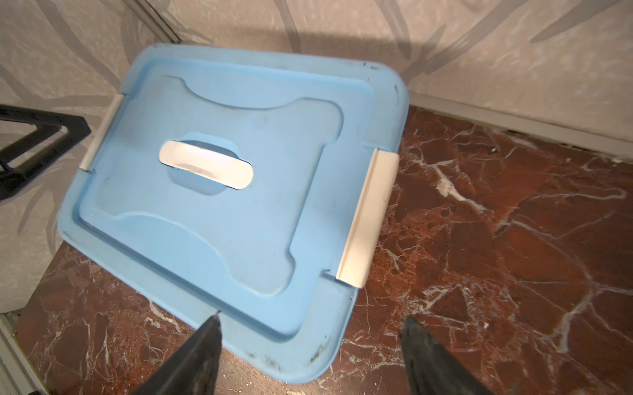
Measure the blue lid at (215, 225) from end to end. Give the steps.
True span ≈ 23.9 cm
Edge pixels: (188, 323), (264, 52)
Span in pixels = √((264 − 188)² + (323 − 52)²) = 281 px
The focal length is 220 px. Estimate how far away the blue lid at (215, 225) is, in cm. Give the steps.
Depth = focal length × true span / span in pixels = 220 × 23.9 / 281 = 18.7 cm
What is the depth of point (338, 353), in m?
0.30
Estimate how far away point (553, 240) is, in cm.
27.0
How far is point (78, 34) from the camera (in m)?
0.46
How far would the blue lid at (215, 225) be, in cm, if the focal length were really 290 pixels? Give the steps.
Depth = focal length × true span / span in pixels = 290 × 23.9 / 281 = 24.7 cm
